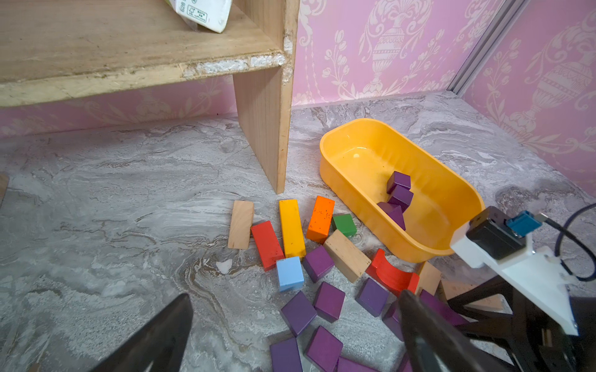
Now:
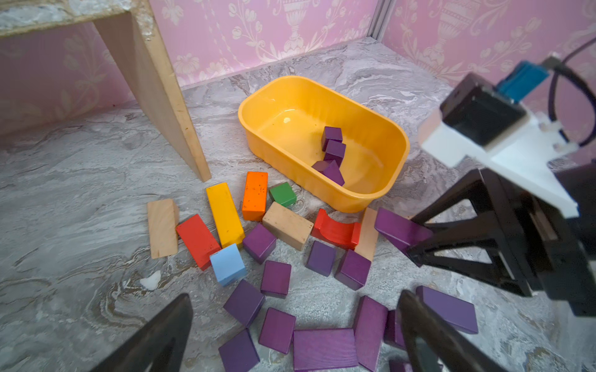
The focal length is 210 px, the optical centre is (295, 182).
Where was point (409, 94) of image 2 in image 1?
[488, 157]
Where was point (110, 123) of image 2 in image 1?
[214, 128]
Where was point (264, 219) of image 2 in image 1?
[327, 242]
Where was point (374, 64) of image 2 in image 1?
[452, 119]
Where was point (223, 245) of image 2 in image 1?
[286, 255]
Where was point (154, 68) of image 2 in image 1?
[279, 103]
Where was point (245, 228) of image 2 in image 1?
[306, 245]
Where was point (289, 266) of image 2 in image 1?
[343, 294]
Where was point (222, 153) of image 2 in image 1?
[295, 173]
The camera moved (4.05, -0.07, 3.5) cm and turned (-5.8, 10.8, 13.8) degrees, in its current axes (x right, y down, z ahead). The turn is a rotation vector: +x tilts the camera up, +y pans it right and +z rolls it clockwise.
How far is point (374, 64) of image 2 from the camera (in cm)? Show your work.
Same point in image 1: (452, 119)
Lens distortion: small, but non-square pixels can throw off triangulation
Estimated depth ≈ 56.5 cm
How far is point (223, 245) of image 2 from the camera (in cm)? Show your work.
Same point in image 1: (286, 255)
Lens distortion: small
With the camera's turn undone = (286, 255) rotated by (5.8, -10.8, -13.8) degrees = (262, 238)
Shift in x = 262 - 223 = 39 px
Pixels from centre = 262 - 295 = -33 px
Depth = (focal length · move right - pixels from centre · move ahead) / shift = (210 · 4.05 - (-33) · 3.5) / 39 = (850.5 - (-115.5)) / 39 = 966 / 39 = 24.8 cm
